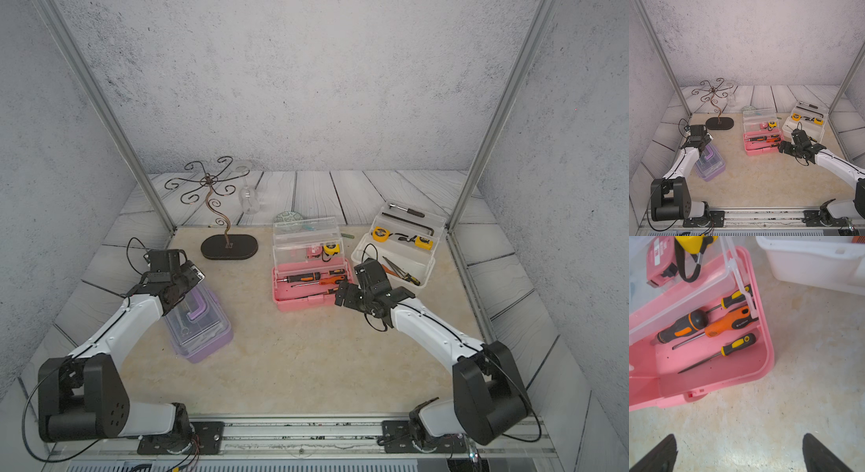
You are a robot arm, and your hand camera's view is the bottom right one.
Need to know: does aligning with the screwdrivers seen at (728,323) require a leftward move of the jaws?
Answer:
Yes.
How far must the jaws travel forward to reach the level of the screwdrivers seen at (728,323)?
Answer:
0.140 metres.
